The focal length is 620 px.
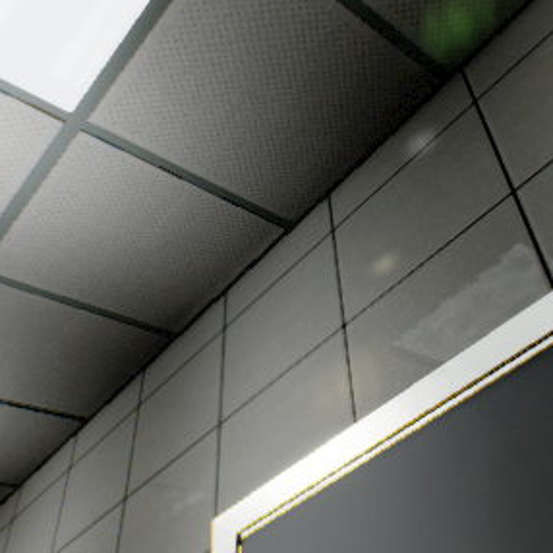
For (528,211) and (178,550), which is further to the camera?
(178,550)

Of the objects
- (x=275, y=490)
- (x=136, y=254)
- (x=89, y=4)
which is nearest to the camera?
(x=89, y=4)

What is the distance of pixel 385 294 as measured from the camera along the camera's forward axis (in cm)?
215

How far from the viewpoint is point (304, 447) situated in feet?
7.34

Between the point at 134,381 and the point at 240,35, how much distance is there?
2278mm

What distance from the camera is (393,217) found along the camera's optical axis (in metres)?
2.28

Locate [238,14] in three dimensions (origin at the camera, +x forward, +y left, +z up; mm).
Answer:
(2088, 118, 894)

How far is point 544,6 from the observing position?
1.96 metres

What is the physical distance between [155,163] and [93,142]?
24 centimetres

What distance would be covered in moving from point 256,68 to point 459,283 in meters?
1.08

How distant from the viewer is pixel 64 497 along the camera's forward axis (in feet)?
13.1

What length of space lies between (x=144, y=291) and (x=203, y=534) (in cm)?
117

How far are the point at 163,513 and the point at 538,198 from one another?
212 cm

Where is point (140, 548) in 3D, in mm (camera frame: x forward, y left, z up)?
(2980, 543, -1151)

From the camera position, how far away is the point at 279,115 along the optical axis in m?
2.40

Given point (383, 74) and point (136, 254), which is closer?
point (383, 74)

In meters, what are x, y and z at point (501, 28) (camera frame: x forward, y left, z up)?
(2.10, -0.83, 0.92)

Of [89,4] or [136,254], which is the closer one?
[89,4]

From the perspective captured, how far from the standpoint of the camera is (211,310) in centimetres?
332

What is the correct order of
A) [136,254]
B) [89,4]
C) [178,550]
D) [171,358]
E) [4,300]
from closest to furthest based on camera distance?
[89,4] < [178,550] < [136,254] < [4,300] < [171,358]

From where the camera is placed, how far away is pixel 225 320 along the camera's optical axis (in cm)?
314

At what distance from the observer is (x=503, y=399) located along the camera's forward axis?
1.56 metres

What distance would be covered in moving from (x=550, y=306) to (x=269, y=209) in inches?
60.0
